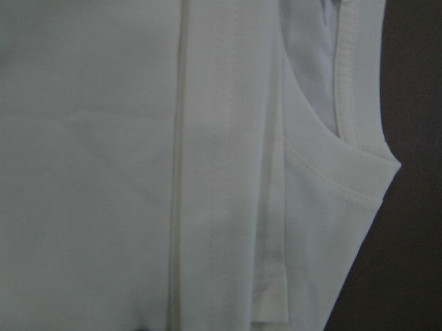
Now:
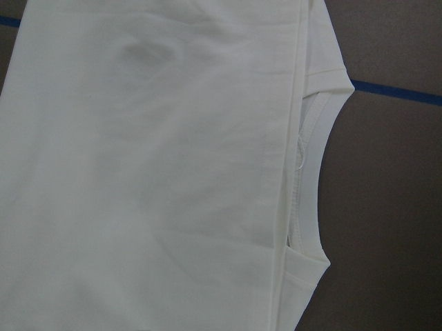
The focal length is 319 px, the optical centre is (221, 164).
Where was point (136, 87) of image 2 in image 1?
out of view
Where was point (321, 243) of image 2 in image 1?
[384, 132]
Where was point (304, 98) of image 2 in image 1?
out of view
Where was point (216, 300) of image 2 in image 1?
[222, 250]
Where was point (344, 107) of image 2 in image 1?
out of view
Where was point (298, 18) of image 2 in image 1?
out of view
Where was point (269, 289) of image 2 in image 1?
[313, 216]
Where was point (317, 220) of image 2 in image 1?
[382, 92]
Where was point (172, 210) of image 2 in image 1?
[111, 69]
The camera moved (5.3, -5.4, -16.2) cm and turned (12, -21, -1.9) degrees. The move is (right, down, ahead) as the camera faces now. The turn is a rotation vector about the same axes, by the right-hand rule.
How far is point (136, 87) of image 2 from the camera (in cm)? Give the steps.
In image 1: out of view, so can't triangulate
Depth by eye ≈ 32.3 cm
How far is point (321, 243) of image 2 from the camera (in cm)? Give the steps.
In image 1: (384, 132)
Lens distortion: small
Corrected for the turn = (384, 132) rotated by (-12, 21, 1.9) degrees = (577, 210)
Shift in x = 577 - 321 = 256 px
Pixels from centre = 577 - 221 = 356 px
Depth = (focal length * move right - pixels from centre * move ahead) / shift = (319 * 5.3 - 356 * (-16.2)) / 256 = (1690.7 - (-5767.2)) / 256 = 7457.9 / 256 = 29.1 cm
